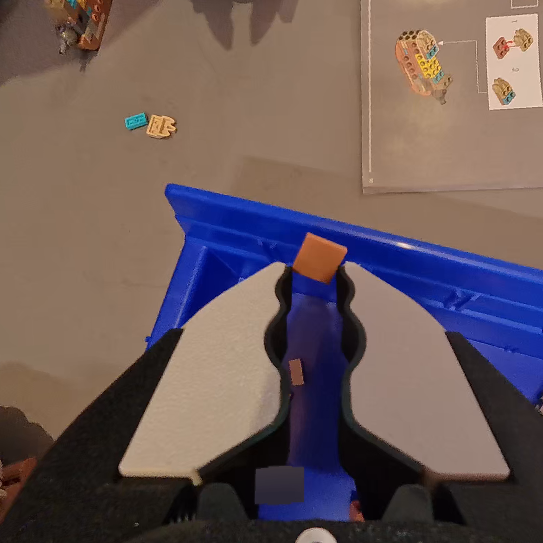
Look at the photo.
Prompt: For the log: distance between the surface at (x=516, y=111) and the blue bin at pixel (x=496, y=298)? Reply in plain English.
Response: I'd say 169 millimeters.

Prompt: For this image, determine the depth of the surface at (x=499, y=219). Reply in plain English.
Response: Around 226 millimeters.

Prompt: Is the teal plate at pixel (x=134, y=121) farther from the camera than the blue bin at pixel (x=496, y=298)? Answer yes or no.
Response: yes

